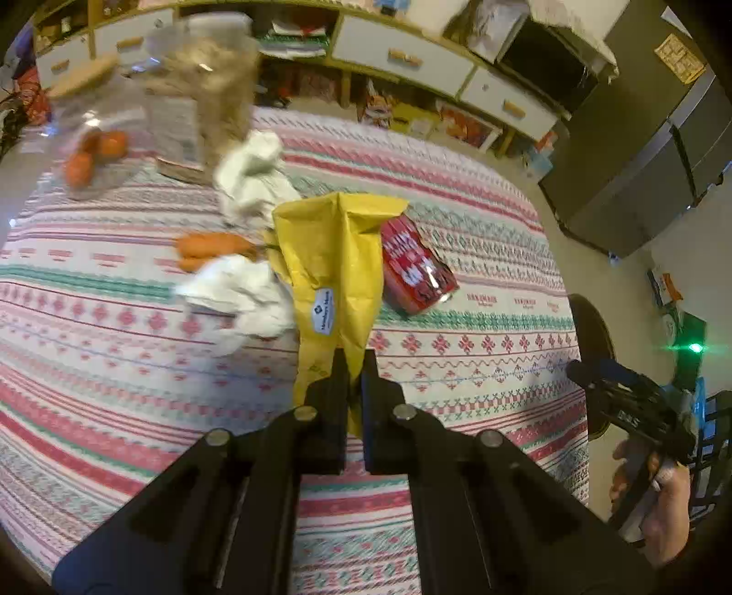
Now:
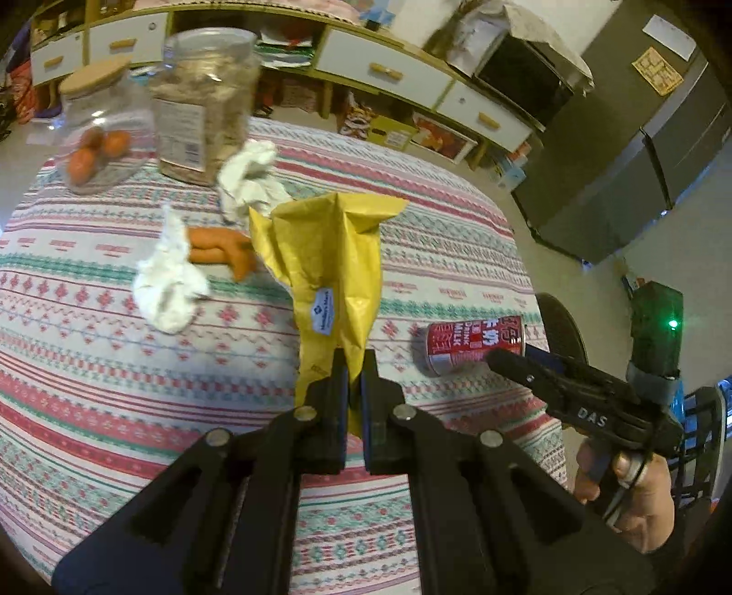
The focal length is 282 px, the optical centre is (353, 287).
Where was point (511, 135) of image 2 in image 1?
[537, 123]
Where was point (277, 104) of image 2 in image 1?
[294, 95]
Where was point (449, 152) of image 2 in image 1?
[474, 141]
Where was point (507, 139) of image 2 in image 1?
[532, 127]
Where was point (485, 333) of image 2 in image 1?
moved
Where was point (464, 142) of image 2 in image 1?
[489, 130]
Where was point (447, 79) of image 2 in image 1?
[469, 66]
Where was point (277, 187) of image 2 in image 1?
[283, 184]
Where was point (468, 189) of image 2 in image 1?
[497, 181]
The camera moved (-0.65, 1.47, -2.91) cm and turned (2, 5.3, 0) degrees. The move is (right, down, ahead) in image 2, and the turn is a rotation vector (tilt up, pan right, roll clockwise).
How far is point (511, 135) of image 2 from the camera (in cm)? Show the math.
In image 1: (537, 123)
Lens distortion: too large to triangulate
Depth ≈ 96.3 cm
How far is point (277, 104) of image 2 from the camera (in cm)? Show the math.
In image 1: (294, 95)
Lens distortion: too large to triangulate
Depth ≈ 88.4 cm
